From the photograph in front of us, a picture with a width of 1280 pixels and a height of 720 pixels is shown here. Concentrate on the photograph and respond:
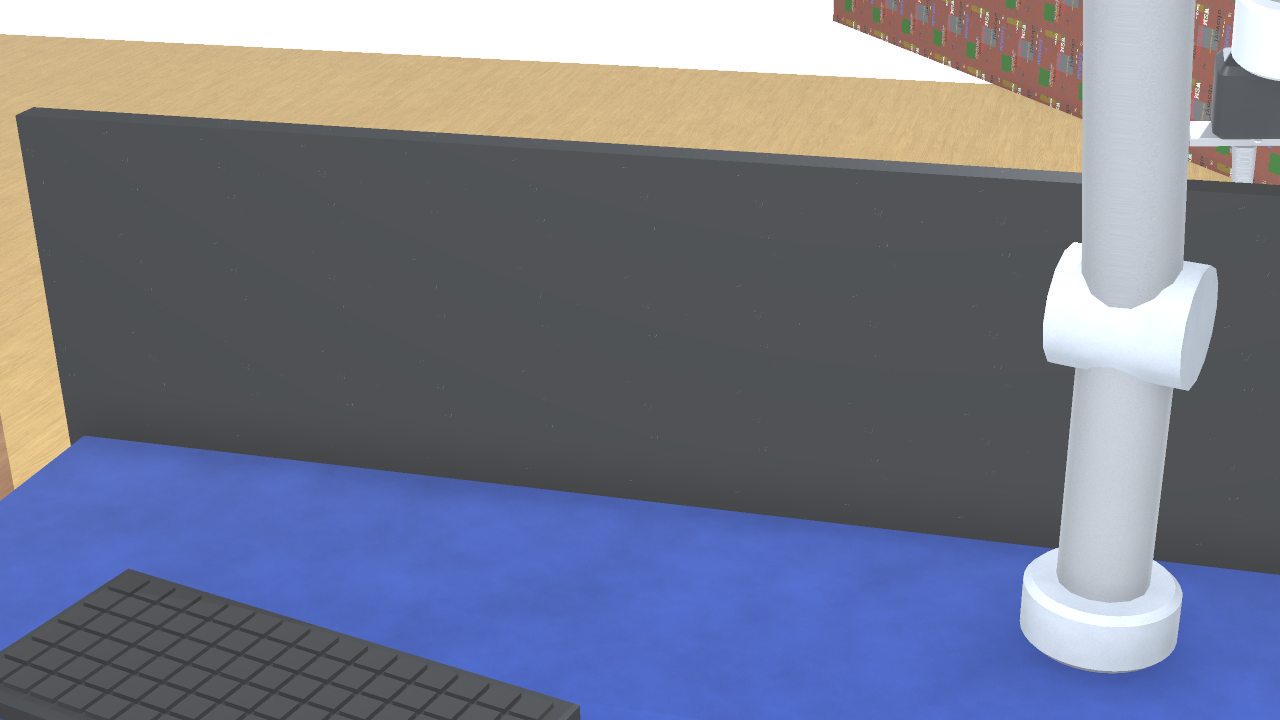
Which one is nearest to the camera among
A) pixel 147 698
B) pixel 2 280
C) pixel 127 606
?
pixel 147 698

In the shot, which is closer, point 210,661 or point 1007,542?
point 210,661

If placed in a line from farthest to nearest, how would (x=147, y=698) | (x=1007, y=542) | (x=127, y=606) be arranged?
(x=1007, y=542), (x=127, y=606), (x=147, y=698)

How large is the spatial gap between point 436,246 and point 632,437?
0.169 meters

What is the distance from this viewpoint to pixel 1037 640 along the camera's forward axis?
35.88 inches

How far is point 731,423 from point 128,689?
1.254 feet

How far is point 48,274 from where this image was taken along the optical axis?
113.5 cm

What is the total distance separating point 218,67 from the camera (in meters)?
5.253

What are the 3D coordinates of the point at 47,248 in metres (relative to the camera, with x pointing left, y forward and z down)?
(0.390, 1.127, -0.073)

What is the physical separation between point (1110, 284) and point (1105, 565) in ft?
0.518

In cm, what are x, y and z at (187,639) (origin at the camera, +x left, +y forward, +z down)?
(24.1, 91.1, 14.9)

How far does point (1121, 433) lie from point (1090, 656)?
123 mm

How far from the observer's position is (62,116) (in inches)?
42.85

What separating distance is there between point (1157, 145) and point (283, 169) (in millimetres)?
535

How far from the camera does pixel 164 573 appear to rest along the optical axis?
1.008 m

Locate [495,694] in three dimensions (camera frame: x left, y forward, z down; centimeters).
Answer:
(7.3, 86.0, 16.8)

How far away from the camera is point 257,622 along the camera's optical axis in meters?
0.926

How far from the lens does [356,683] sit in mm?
871

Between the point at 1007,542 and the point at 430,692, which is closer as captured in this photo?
the point at 430,692

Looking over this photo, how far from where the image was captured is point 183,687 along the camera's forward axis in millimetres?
871

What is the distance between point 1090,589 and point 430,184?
1.472 feet

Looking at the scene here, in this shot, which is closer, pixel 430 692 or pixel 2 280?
pixel 430 692

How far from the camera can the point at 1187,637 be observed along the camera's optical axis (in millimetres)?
927
